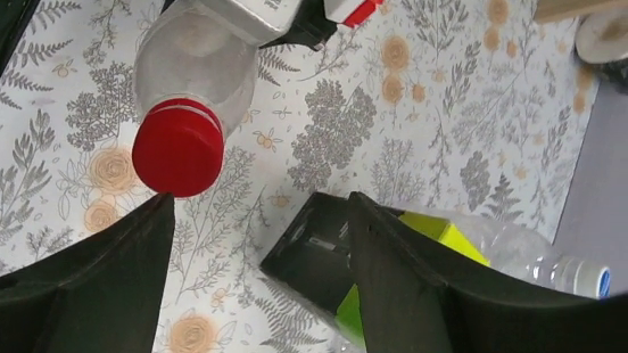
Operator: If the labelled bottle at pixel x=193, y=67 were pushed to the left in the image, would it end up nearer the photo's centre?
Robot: no
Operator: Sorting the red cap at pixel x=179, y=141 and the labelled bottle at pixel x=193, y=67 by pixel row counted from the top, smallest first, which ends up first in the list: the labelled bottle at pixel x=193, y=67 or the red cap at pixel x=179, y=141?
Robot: the labelled bottle
